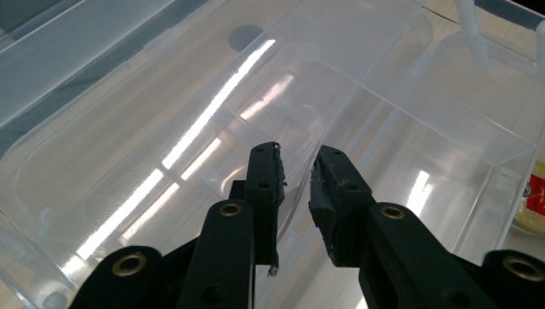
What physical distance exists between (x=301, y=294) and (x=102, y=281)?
209 mm

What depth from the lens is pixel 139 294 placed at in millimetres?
51

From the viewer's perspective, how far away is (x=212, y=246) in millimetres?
60

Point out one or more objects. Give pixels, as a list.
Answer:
- thin clear wall (302, 193)

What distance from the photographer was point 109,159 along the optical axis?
0.901 ft

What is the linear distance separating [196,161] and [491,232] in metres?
0.289

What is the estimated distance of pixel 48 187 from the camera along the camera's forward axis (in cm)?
26.0

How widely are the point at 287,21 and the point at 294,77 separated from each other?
0.092 metres

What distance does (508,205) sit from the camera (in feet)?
0.817

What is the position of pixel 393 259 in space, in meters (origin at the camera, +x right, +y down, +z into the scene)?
(0.026, 0.022, 0.059)

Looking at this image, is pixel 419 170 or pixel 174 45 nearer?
pixel 419 170

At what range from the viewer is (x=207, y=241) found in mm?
62

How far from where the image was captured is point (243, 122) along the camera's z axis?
0.297 m

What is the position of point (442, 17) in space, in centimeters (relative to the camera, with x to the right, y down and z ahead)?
(23.1, -18.6, 37.6)

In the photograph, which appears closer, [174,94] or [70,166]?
[70,166]

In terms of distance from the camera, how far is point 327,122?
11.85 inches

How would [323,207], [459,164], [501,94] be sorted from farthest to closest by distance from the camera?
[501,94], [459,164], [323,207]

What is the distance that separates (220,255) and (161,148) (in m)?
0.247
